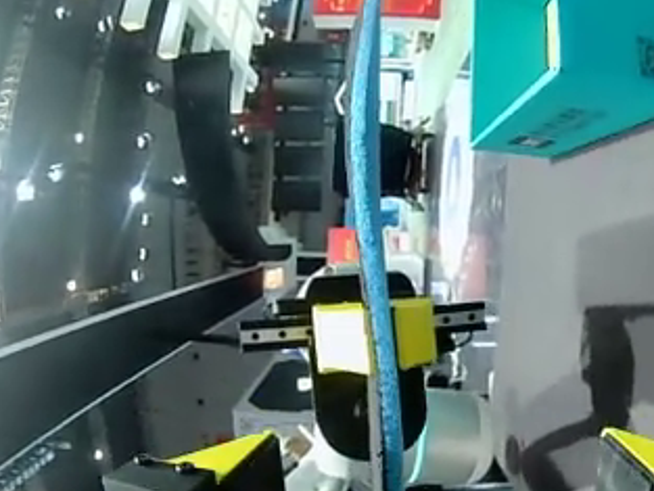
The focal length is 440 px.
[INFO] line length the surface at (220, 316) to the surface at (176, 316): 112 centimeters
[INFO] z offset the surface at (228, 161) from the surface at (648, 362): 705 centimeters
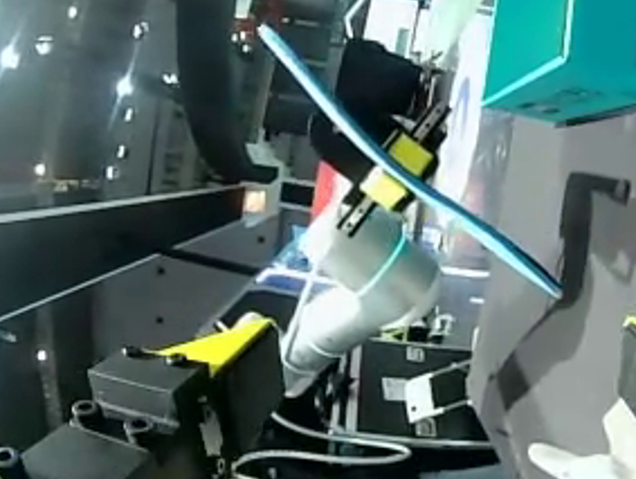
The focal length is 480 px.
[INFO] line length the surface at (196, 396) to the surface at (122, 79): 736 centimeters
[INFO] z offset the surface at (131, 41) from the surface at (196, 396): 621 centimeters
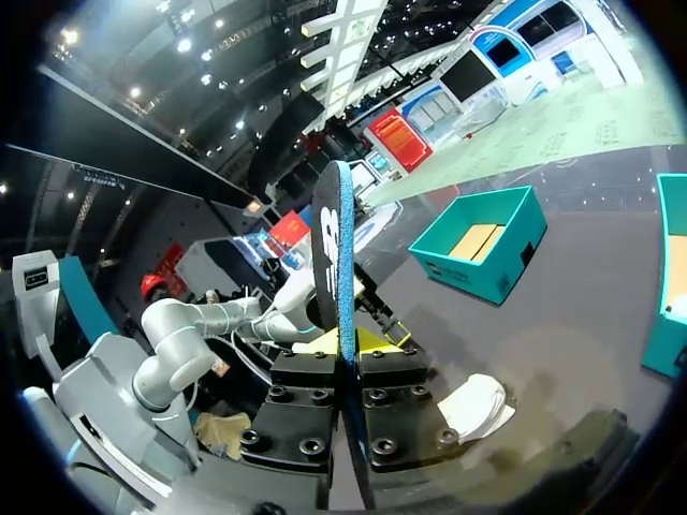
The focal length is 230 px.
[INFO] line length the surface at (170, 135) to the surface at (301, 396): 661 centimeters
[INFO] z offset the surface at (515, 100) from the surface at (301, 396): 389 centimeters
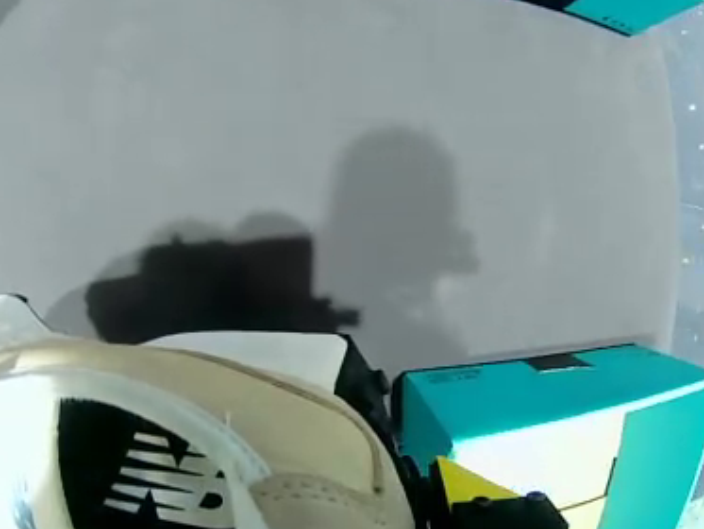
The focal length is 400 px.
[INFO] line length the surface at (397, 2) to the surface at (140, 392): 40 centimeters
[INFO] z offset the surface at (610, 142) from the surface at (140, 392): 29 centimeters
